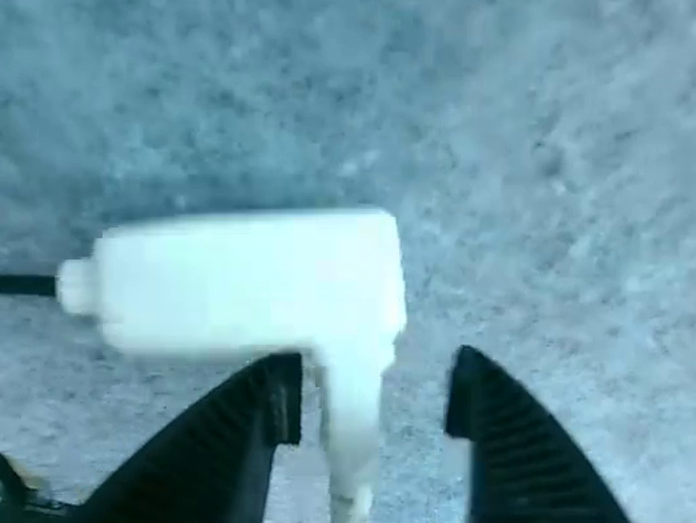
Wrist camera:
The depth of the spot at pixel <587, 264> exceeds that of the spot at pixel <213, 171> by twenty-six millimetres.
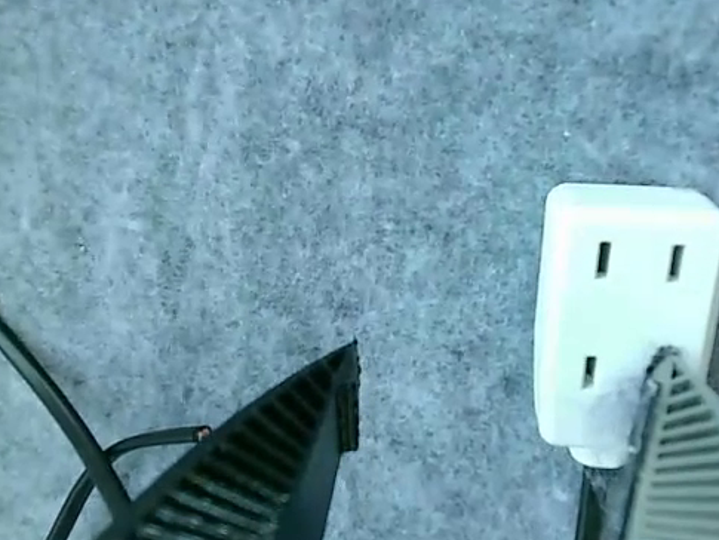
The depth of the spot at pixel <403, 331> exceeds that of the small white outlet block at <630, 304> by thirty millimetres.
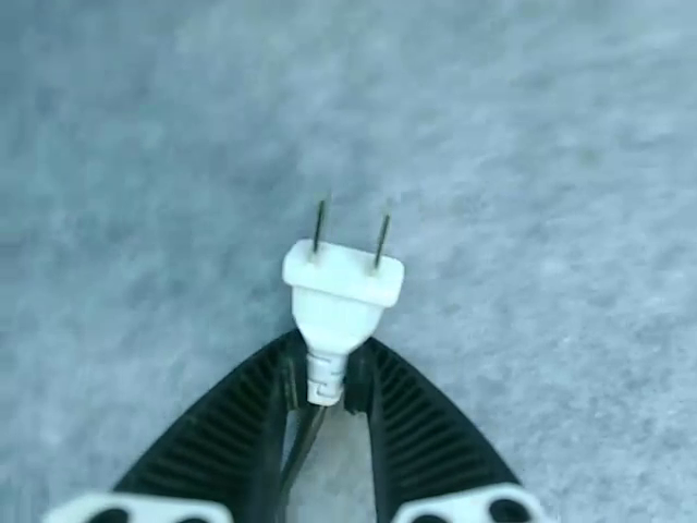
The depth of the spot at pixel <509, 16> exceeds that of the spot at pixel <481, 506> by ninety-nine millimetres.
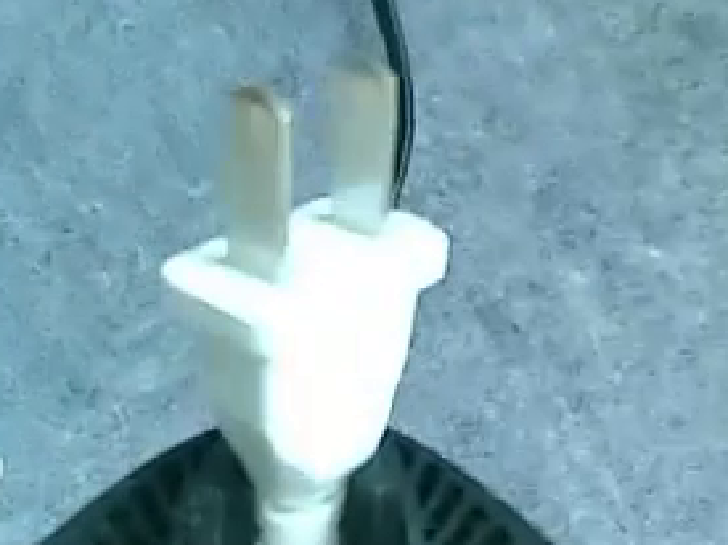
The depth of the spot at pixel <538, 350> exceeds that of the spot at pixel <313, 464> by one hundred thirty-one millimetres.
